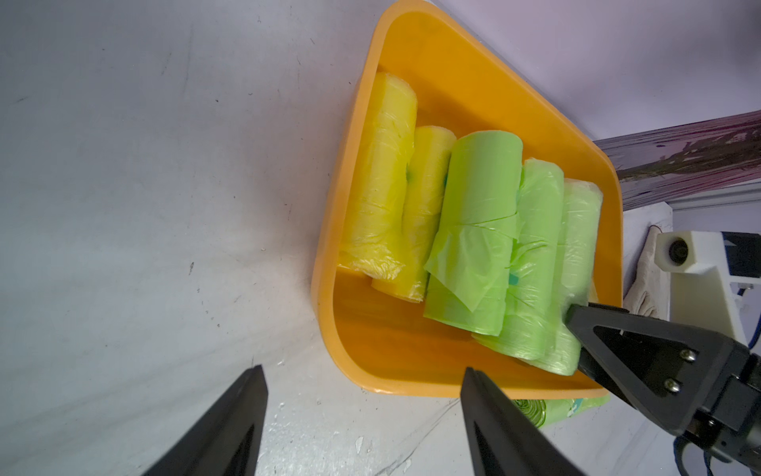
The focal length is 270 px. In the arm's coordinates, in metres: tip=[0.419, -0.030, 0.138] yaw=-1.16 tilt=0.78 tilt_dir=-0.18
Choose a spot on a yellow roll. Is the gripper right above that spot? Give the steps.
Yellow roll: at (434, 139)
Going straight down, the gripper lands at: (331, 354)
Offset right in the picture ~ 0.088 m
Offset up in the picture ~ 0.137 m
Picture right, in the arm's axes = (cos(yaw), sin(yaw)) = (cos(-1.16), sin(-1.16)) = (0.399, -0.917)
Picture up, in the arm's axes = (-sin(yaw), cos(yaw)) = (0.917, 0.399)
Move = offset right * picture right + offset up * picture up = 0.088 * (0.399, -0.917) + 0.137 * (0.917, 0.399) = (0.161, -0.026) m
Target = tip + move = (0.419, -0.030) + (0.161, -0.026) = (0.580, -0.056) m
Distance to move = sqrt(0.161**2 + (-0.026)**2) = 0.163 m
Lined up (within 0.02 m)? 0.163 >= 0.02, so no
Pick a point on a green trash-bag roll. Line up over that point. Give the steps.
Green trash-bag roll: at (582, 197)
Going straight down, the gripper lands at: (331, 354)
Offset right in the picture ~ 0.201 m
Offset up in the picture ~ 0.096 m
Picture right, in the arm's axes = (cos(yaw), sin(yaw)) = (cos(-1.16), sin(-1.16)) = (0.399, -0.917)
Picture up, in the arm's axes = (-sin(yaw), cos(yaw)) = (0.917, 0.399)
Move = offset right * picture right + offset up * picture up = 0.201 * (0.399, -0.917) + 0.096 * (0.917, 0.399) = (0.168, -0.146) m
Target = tip + move = (0.419, -0.030) + (0.168, -0.146) = (0.587, -0.176) m
Distance to move = sqrt(0.168**2 + (-0.146)**2) = 0.223 m
Lined up before the move (within 0.02 m)? 0.223 >= 0.02, so no
